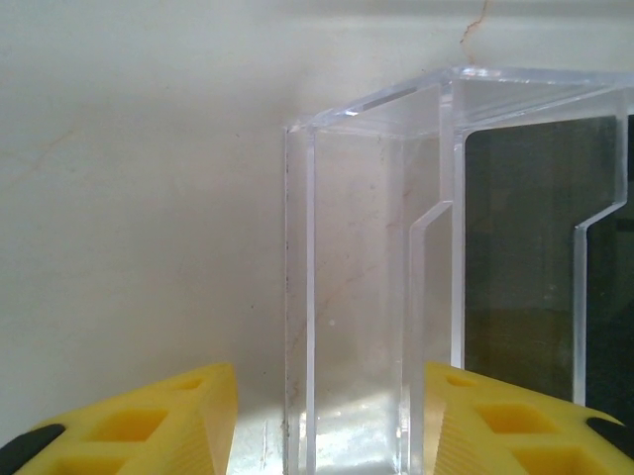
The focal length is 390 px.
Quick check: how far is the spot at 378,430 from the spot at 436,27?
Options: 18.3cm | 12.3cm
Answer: 12.3cm
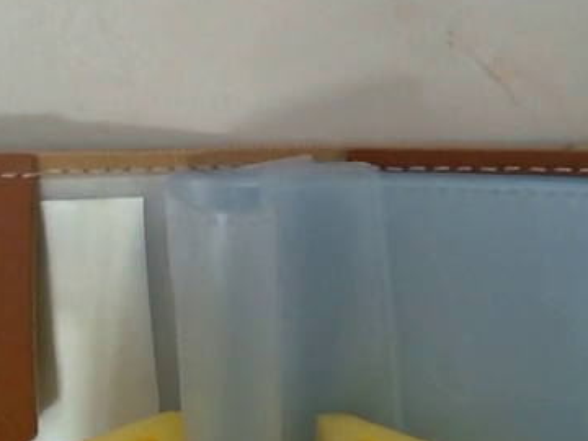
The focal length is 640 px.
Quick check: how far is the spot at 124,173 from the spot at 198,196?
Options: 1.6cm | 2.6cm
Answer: 1.6cm
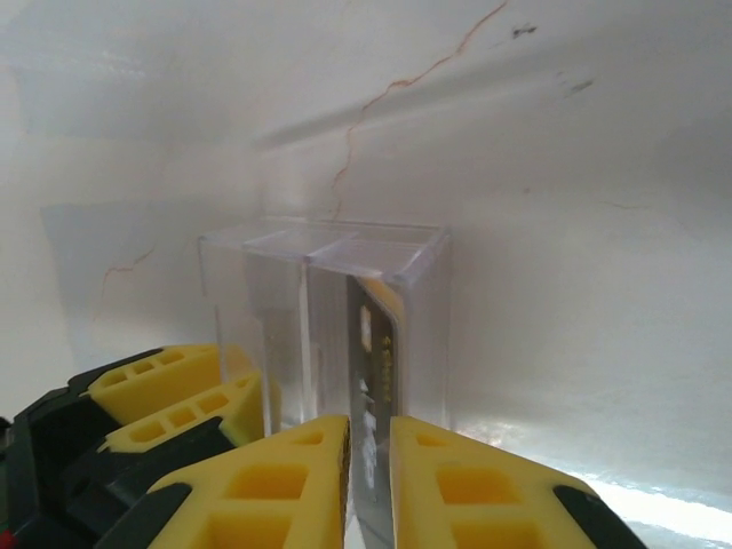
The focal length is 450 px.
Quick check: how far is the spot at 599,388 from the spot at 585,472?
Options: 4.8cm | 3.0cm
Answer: 3.0cm
